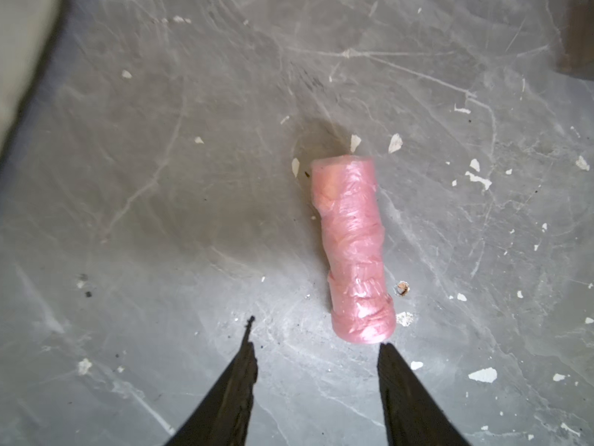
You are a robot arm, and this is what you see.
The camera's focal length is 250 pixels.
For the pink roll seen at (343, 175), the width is 3.2 centimetres.
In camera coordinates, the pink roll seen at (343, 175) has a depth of 13.1 centimetres.
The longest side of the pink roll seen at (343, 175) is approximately 9.9 centimetres.
